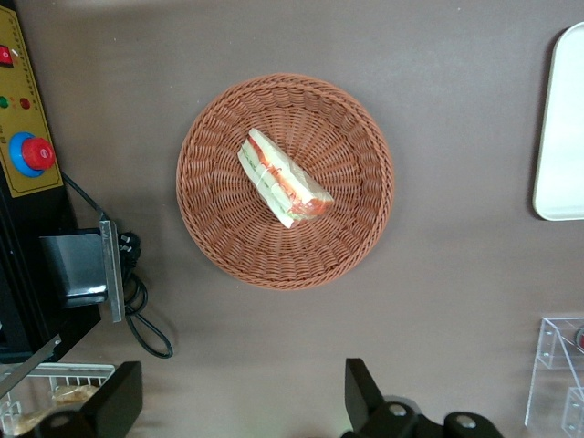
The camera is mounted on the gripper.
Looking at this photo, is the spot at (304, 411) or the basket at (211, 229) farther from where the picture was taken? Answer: spot at (304, 411)
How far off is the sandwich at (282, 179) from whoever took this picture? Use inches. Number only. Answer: 16.9
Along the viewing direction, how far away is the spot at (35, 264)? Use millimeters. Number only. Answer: 462
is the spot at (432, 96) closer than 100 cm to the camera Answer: Yes.
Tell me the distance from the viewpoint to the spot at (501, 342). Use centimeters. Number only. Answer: 59.2
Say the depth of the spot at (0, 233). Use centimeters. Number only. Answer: 41.6
